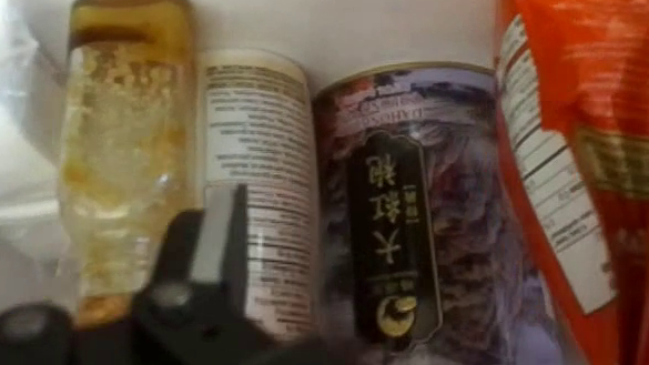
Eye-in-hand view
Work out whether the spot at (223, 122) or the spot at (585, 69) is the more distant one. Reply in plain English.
Looking at the spot at (223, 122) and the spot at (585, 69), the one further back is the spot at (223, 122).
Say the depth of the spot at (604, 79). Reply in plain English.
The depth of the spot at (604, 79) is 20.5 cm.
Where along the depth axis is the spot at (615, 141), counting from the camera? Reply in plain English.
The spot at (615, 141) is at a depth of 20.2 cm.
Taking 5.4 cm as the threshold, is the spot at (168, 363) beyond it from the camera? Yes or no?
yes
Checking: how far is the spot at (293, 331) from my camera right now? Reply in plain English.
Relative to the camera, the spot at (293, 331) sits at a depth of 28.4 cm.
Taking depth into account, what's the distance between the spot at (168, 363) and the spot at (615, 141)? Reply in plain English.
The distance of the spot at (168, 363) from the spot at (615, 141) is about 13.6 cm.
